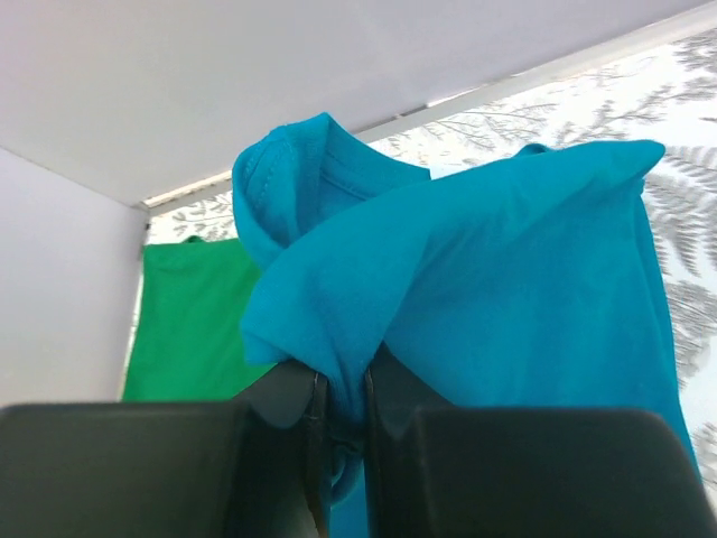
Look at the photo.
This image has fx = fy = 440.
What's the range from the camera to the spot at <29, 25>? Answer: 11.8 inches
The spot at <238, 40> to the spot at <29, 25>, how far? Answer: 5.6 inches
is the spot at <18, 141> further away than 10 inches from cam
Write 1 for yes and 0 for no. Answer: 1
Measure the straight-line distance from the spot at <182, 57> to the spot at <94, 152>. Answer: 6.9 inches
How far would I have to move to get from the spot at <334, 174> to the spot at <485, 184> in a straight line? Answer: 2.6 inches
Depth reading at the spot at <94, 152>? Answer: 17.3 inches
Depth-wise, which is further back, the spot at <485, 184> or the spot at <182, 57>? Answer: the spot at <182, 57>
